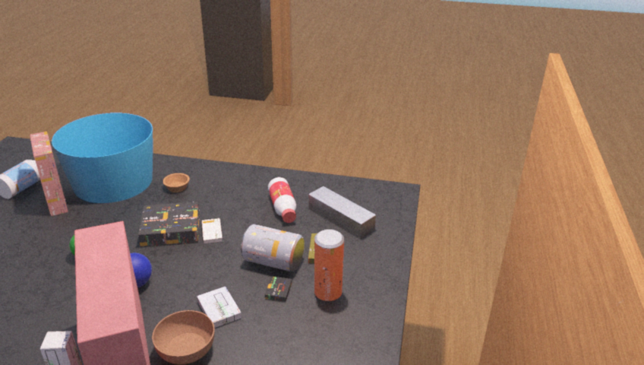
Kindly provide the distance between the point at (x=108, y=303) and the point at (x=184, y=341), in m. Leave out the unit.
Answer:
0.223
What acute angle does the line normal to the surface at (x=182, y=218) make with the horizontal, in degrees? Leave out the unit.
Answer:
90
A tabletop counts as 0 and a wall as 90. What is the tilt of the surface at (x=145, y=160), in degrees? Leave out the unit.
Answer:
82
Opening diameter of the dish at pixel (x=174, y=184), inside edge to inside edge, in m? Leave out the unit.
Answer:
0.054
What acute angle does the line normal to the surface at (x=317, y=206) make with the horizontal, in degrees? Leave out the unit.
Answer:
0
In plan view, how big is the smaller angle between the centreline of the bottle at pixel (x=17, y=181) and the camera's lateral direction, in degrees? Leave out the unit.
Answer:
66
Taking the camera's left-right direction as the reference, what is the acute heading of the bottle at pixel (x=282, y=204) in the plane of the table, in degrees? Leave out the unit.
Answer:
75
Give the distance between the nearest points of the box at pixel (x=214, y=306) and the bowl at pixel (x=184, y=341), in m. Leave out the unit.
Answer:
0.013
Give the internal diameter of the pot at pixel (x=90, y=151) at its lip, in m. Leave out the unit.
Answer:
0.222
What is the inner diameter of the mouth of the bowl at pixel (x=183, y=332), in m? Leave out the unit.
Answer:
0.098
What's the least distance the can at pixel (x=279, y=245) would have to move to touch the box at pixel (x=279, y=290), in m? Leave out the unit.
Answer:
0.017
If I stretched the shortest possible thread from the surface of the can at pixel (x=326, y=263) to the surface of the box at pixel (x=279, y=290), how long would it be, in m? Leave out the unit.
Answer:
0.047
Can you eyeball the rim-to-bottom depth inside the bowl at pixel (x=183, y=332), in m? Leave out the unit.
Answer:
0.037
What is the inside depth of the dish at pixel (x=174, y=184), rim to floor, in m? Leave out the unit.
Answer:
0.018
